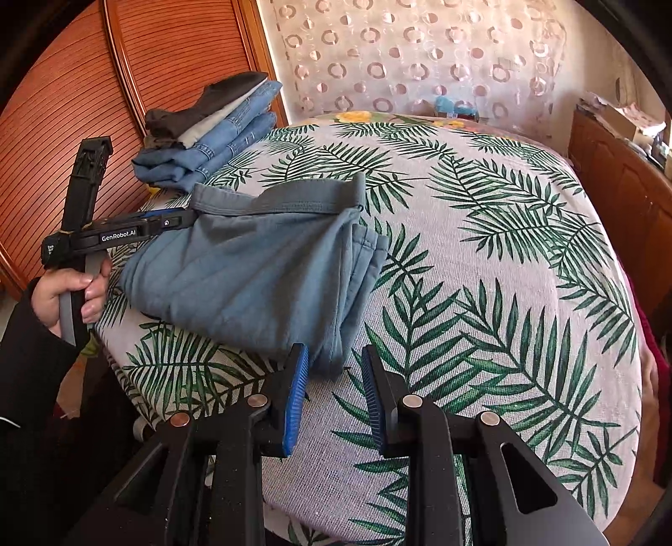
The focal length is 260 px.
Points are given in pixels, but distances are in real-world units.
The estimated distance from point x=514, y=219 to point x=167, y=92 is 106.5 cm.
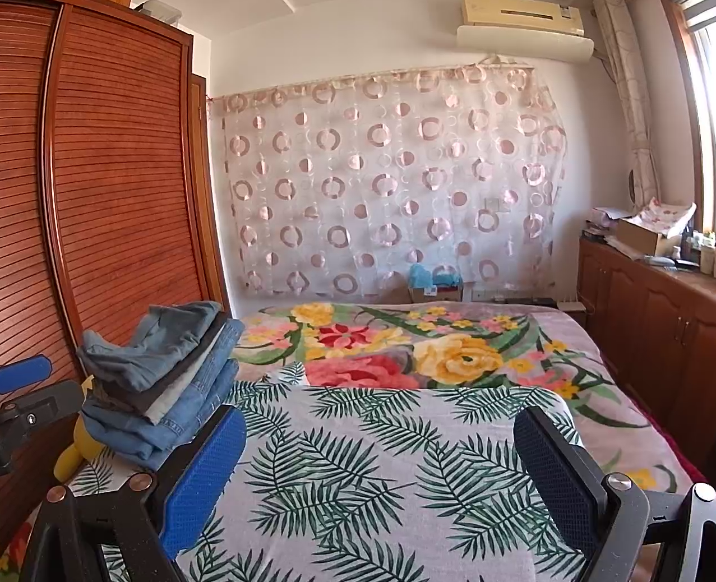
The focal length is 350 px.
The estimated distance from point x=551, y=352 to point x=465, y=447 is 88.9 cm.
